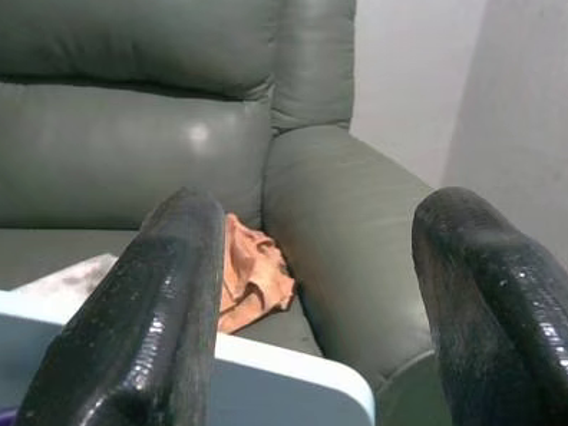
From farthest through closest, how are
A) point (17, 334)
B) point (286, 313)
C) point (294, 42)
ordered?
point (294, 42) → point (286, 313) → point (17, 334)

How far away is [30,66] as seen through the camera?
0.912 m

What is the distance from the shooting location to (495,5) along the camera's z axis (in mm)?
1215

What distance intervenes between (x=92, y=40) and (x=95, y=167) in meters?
0.199

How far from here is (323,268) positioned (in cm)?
79.0

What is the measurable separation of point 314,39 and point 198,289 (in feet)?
3.275

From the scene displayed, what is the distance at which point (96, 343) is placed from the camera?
6.1 cm

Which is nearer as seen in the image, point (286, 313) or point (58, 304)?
point (58, 304)

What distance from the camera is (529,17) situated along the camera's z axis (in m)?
1.107

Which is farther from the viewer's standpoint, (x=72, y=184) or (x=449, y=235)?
(x=72, y=184)

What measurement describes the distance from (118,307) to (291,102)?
3.177 ft

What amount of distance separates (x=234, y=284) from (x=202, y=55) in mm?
377

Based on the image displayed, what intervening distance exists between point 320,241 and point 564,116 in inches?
20.44

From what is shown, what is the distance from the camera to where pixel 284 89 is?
3.309ft

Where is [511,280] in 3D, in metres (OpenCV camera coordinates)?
(0.026, 0.008, 0.069)

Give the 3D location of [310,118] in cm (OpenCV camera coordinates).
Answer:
(4.6, -16.7, 101.8)

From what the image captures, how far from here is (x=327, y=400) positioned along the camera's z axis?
0.398m

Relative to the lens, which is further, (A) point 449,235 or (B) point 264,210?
(B) point 264,210

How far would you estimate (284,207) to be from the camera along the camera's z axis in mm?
900

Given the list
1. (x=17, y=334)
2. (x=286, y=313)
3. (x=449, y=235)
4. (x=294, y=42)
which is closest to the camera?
(x=449, y=235)

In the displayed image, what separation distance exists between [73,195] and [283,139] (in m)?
0.357

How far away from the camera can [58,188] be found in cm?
89.7

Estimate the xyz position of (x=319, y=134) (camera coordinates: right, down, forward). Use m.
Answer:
(0.060, -0.136, 0.995)
